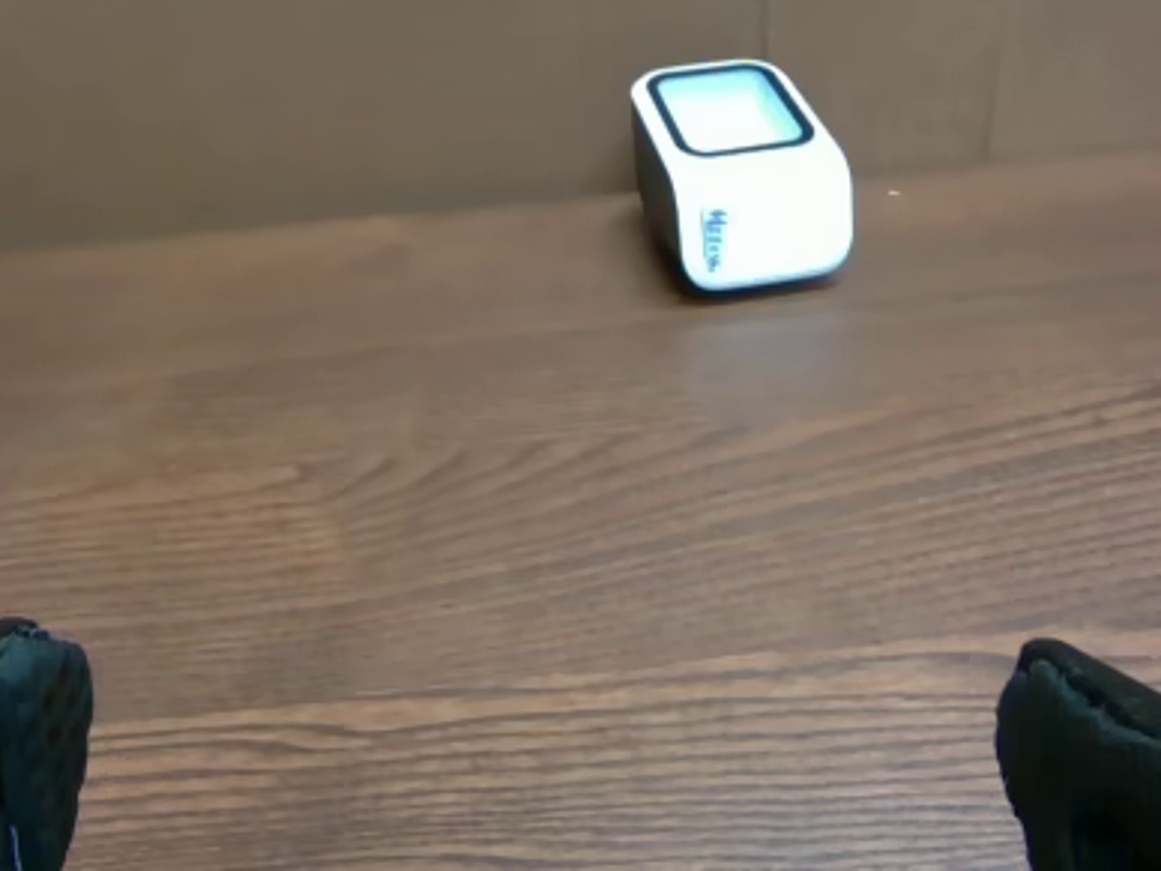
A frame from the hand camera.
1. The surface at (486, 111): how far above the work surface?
about 55 millimetres
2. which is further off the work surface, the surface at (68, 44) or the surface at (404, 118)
the surface at (68, 44)
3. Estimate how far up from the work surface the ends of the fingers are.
about 168 millimetres
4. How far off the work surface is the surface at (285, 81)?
about 83 millimetres
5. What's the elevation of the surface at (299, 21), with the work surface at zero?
about 118 millimetres
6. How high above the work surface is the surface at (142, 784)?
about 0 millimetres
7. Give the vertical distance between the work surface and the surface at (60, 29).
about 126 millimetres
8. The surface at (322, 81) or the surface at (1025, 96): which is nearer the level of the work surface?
the surface at (1025, 96)
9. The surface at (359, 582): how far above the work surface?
about 0 millimetres
